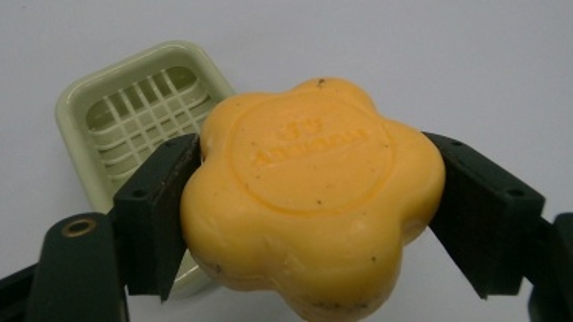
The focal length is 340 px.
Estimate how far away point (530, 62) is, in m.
0.241
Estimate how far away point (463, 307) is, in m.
0.166
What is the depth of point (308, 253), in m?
0.062
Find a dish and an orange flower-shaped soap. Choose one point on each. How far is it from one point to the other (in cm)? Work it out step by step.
Dish: pixel (130, 116), depth ≈ 18.9 cm
Orange flower-shaped soap: pixel (316, 189), depth ≈ 6.8 cm
Gap across the image ≈ 9.1 cm
Depth gap = 18.9 - 6.8 = 12.1 cm
Distance = √(gap across the image² + depth gap²) = √(9.1² + 12.1²) = 15.1 cm
